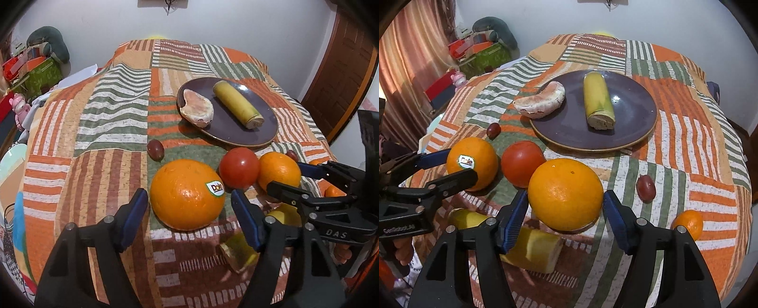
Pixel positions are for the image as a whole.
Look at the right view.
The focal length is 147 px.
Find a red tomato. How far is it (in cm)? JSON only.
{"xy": [522, 163], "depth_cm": 13.0}
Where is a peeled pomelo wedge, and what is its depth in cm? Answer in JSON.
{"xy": [540, 103], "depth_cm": 18.8}
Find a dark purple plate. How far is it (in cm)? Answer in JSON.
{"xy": [635, 114], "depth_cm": 18.9}
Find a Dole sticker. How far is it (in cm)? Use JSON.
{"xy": [472, 163], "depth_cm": 12.8}
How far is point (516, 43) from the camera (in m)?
1.13
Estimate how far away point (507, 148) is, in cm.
14.2
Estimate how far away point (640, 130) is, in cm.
16.3
